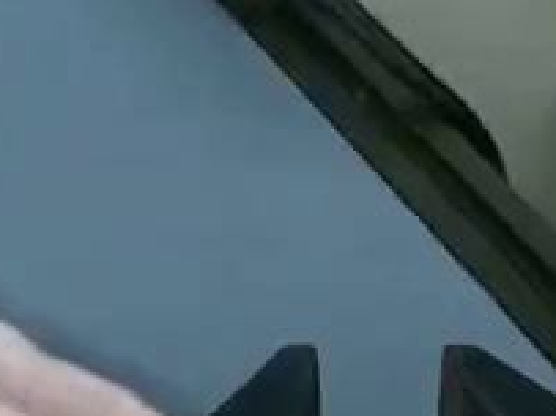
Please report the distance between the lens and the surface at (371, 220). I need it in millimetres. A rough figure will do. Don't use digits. one hundred ninety-seven millimetres
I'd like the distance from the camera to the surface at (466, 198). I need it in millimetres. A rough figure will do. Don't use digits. one hundred ninety-four millimetres
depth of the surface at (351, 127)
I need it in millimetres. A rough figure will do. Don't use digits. two hundred three millimetres
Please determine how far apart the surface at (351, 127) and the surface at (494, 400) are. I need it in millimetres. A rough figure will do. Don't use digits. one hundred twenty-three millimetres
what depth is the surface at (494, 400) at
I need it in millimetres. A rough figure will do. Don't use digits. eighty-six millimetres
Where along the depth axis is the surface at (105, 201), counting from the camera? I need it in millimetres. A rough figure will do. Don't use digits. two hundred ten millimetres
